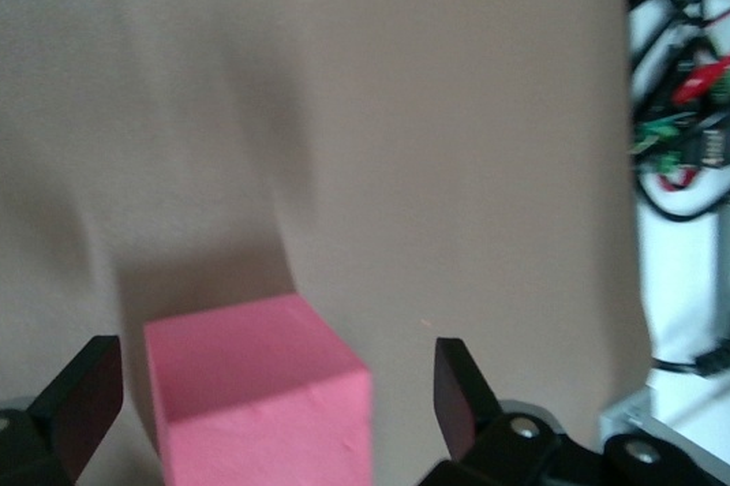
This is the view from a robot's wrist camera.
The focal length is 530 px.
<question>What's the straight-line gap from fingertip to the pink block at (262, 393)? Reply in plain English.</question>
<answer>The distance separating the pink block at (262, 393) from the fingertips is 1.7 centimetres.</answer>
